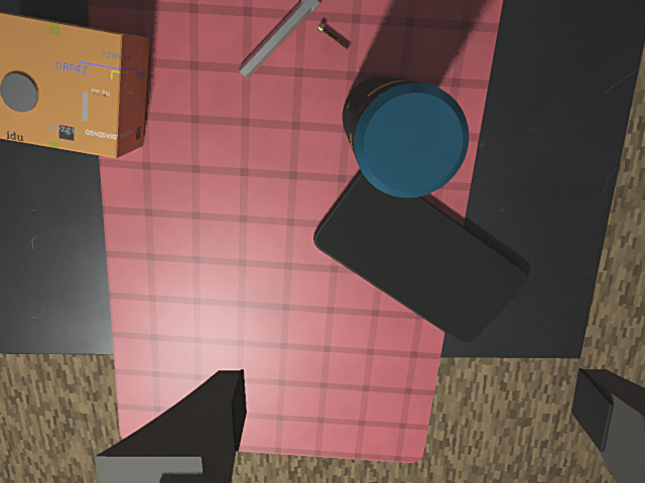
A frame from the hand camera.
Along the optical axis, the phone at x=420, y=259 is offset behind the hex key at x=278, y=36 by 0.05 m.
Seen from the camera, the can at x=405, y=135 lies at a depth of 0.23 m.
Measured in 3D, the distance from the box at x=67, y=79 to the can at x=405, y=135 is 0.21 m.
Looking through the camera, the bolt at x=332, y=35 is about 0.34 m away.
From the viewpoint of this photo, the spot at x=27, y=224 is 0.38 m away.
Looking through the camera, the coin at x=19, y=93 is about 0.30 m away.
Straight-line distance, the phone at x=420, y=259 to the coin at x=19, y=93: 0.29 m.
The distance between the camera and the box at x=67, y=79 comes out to 0.30 m.
